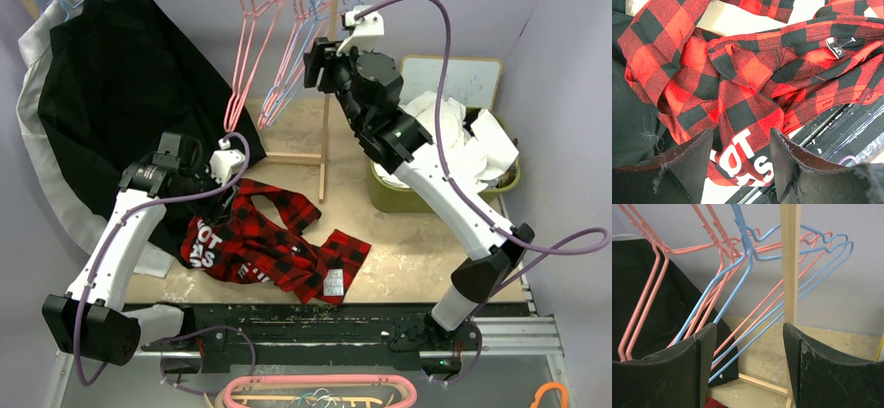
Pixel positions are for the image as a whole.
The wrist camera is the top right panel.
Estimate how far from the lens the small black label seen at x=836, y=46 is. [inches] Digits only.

9.6

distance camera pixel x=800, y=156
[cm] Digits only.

8.2

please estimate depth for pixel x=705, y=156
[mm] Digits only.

122

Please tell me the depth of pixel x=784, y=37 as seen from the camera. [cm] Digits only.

24.9

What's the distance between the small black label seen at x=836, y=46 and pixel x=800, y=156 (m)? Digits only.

0.222

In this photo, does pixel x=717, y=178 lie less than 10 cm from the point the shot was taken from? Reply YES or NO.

NO

